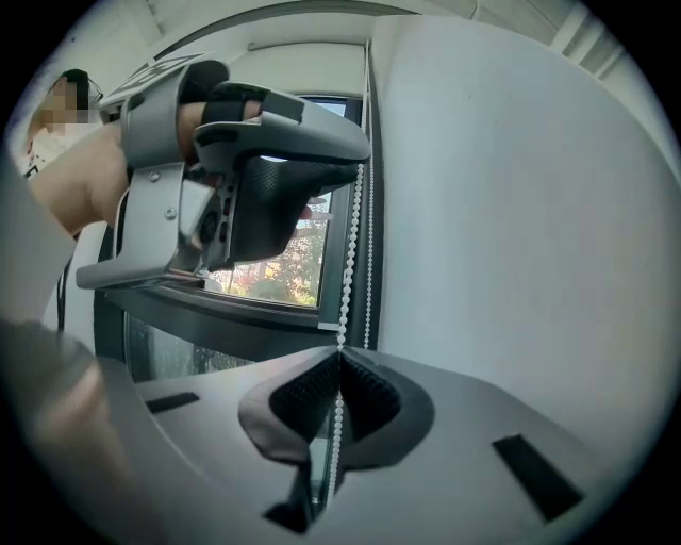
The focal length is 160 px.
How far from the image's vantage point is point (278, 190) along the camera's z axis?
0.357 ft

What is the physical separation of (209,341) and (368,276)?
0.954ft

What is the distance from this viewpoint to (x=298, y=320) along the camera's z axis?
0.227 metres

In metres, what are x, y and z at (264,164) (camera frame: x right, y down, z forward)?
(-0.057, -0.079, 0.101)

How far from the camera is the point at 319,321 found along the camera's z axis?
0.229 metres

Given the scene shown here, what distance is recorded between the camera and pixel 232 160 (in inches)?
3.57

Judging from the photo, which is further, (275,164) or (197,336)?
(197,336)

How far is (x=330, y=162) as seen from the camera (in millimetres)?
107

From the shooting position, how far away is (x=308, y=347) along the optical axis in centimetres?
23.4

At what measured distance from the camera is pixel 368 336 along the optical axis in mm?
192

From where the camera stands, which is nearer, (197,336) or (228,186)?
(228,186)

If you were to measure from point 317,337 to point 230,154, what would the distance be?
0.806ft

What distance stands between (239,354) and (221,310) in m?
0.080

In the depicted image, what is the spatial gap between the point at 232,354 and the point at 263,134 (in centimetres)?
30.1

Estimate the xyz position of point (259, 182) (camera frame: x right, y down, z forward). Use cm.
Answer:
(-6.1, -6.5, 10.3)

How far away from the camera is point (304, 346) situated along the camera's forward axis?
23.4cm

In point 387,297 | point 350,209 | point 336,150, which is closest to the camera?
point 336,150

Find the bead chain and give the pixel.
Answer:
[351,245]
